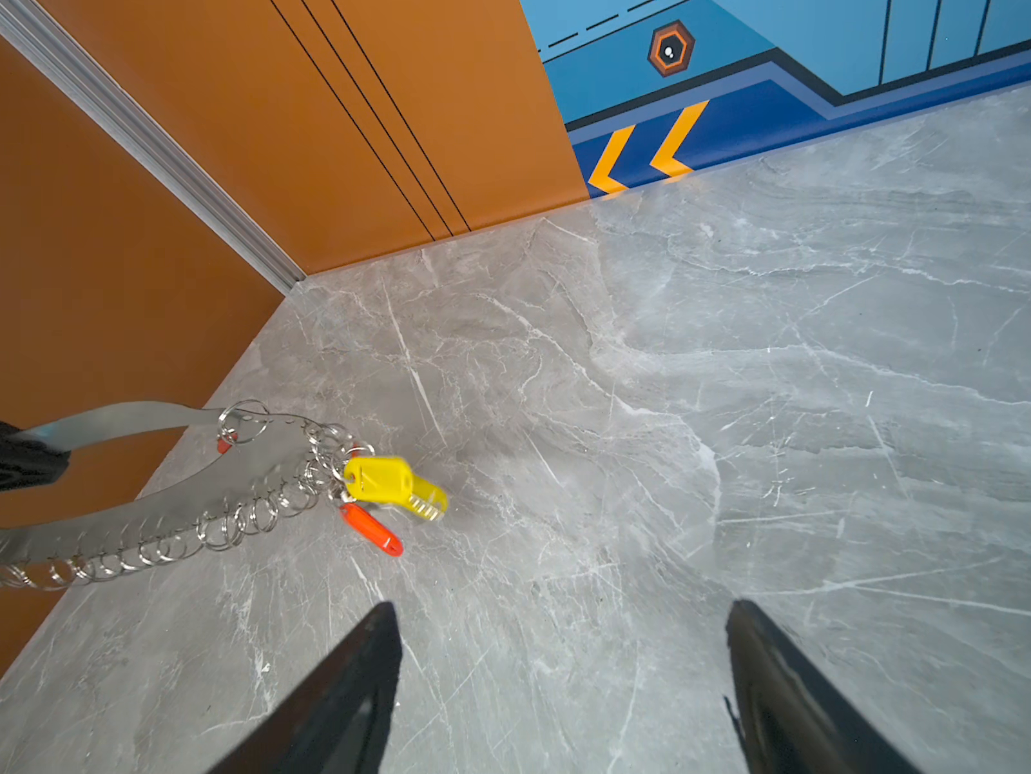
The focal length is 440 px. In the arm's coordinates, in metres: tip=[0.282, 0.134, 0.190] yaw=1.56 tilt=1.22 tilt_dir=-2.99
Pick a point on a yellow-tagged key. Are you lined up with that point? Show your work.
Yellow-tagged key: pixel (381, 479)
Going straight down, the gripper lands at: (700, 712)
Error right in the image ~ -0.128 m
Error up in the image ~ 0.089 m
Image right, in the arm's axes = (cos(yaw), sin(yaw)) = (cos(1.56), sin(1.56)) = (0.011, 1.000)
Image up, in the arm's axes = (-sin(yaw), cos(yaw)) = (-1.000, 0.011)
Move = error right * image right + error up * image up = -0.128 * (0.011, 1.000) + 0.089 * (-1.000, 0.011) = (-0.090, -0.127) m
New position = tip + move = (0.282, 0.134) + (-0.090, -0.127) = (0.192, 0.007) m
Distance to move = sqrt((-0.090)**2 + (-0.127)**2) = 0.156 m
Lined up (within 0.02 m)? 0.156 >= 0.02, so no
